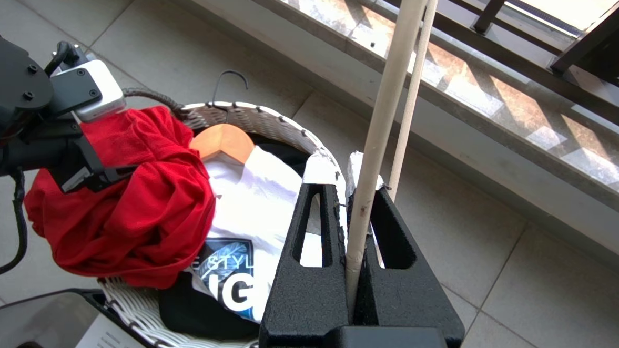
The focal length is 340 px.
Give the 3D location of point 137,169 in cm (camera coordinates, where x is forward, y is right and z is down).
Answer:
(39.0, -19.6, -0.6)

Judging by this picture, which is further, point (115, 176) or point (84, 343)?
point (84, 343)

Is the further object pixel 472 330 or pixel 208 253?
pixel 472 330

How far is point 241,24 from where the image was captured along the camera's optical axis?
0.823 m

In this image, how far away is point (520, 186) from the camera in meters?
0.675

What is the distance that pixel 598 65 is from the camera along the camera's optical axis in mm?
488

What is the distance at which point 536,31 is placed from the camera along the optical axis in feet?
1.723

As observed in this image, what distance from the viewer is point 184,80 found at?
91.1 cm

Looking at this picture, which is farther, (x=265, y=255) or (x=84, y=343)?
(x=84, y=343)

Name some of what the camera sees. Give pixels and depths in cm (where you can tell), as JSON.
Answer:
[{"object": "wooden hanger", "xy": [222, 140]}, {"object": "black garment", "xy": [204, 311], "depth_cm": 45.6}]

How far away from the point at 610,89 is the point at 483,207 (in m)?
0.347

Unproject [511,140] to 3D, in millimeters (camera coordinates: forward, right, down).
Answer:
(552, 329, -54)

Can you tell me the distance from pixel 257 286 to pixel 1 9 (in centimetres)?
119.1

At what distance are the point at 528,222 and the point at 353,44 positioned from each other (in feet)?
1.826

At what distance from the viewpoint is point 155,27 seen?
0.954m

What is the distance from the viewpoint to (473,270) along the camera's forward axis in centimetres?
74.7

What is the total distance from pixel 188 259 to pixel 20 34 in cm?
101.9

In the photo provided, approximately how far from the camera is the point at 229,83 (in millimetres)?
900
